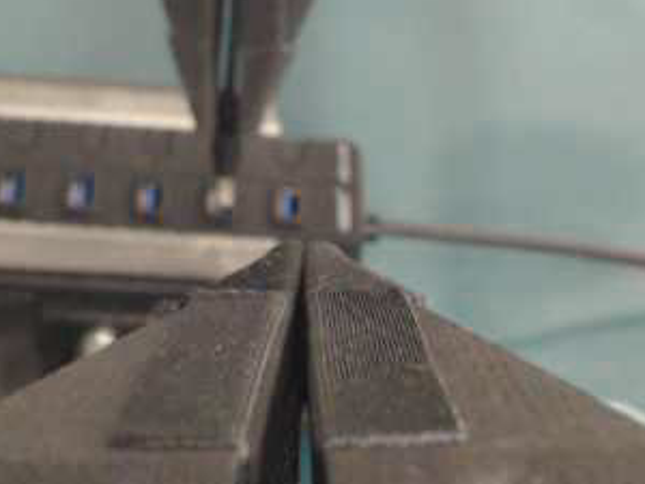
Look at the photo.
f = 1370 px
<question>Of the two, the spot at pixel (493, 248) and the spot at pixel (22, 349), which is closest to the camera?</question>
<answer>The spot at pixel (22, 349).</answer>
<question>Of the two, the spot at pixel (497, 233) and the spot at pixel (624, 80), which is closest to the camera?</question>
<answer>The spot at pixel (497, 233).</answer>
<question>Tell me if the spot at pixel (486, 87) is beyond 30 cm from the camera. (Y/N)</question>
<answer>Y.</answer>
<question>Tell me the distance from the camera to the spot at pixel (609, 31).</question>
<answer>56.4 cm.</answer>
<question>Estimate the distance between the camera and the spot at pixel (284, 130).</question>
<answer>50.5 cm.</answer>
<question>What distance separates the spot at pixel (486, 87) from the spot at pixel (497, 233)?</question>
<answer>10.0 cm.</answer>
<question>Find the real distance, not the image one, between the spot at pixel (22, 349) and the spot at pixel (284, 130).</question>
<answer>15.1 cm.</answer>
